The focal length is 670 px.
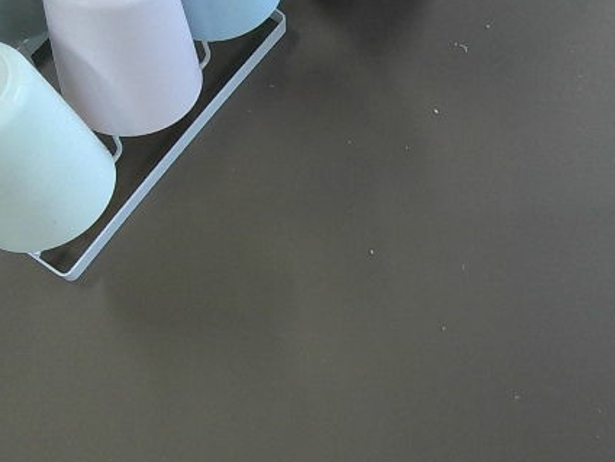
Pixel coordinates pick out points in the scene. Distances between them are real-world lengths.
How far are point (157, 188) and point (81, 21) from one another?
0.15m

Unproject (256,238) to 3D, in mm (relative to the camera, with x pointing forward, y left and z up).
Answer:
(432, 33, -5)

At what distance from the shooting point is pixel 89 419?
0.40 meters

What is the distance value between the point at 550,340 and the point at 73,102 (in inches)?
12.16

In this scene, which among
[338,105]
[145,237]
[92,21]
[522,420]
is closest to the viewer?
[92,21]

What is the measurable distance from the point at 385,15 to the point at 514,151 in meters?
0.14

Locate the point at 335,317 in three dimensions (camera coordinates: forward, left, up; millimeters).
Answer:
(419, -18, -53)

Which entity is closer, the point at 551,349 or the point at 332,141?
the point at 551,349

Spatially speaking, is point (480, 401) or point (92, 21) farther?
point (480, 401)

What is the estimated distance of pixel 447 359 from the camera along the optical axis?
16.22 inches

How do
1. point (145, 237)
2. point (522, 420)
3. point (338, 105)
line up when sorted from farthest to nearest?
point (338, 105), point (145, 237), point (522, 420)

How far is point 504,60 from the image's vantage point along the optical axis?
47.1cm

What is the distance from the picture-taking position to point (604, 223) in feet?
1.44

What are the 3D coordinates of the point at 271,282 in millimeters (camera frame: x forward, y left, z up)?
(425, 22, -32)

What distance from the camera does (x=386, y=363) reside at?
1.349 ft

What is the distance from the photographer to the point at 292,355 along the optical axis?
412 mm

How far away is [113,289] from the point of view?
42.3 centimetres

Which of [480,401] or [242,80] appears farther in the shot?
[242,80]

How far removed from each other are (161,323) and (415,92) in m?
0.23

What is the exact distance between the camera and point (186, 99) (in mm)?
361

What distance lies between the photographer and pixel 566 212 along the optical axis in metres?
0.44

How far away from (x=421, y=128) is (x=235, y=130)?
0.412 ft

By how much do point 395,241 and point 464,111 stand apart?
10.7cm
